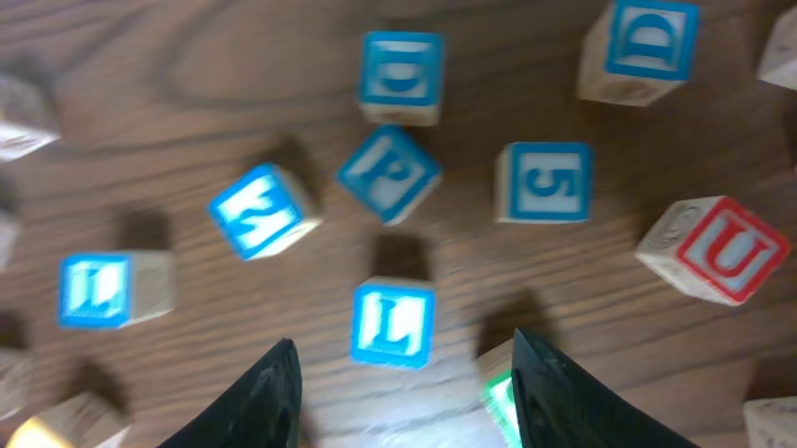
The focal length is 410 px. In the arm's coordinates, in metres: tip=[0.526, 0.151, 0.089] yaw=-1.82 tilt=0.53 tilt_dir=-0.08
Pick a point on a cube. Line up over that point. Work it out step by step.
Cube: at (712, 249)
Spot straight below the gripper: (411, 326)
Offset right in the picture: about 0.111 m
Offset up in the picture: about 0.029 m
Picture right, in the arm's axes = (cos(yaw), sin(yaw)) = (cos(-1.82), sin(-1.82)) = (-0.247, -0.969)
Picture up, in the arm's axes = (-sin(yaw), cos(yaw)) = (0.969, -0.247)
Move = offset right * picture right + offset up * picture up = 0.111 * (-0.247, -0.969) + 0.029 * (0.969, -0.247) = (0.001, -0.115) m
New position = tip + move = (0.526, 0.151) + (0.001, -0.115) = (0.527, 0.036) m
Length of the move = sqrt(0.001^2 + (-0.115)^2) = 0.115 m
Already lined up (within 0.02 m)? 0.115 >= 0.02, so no
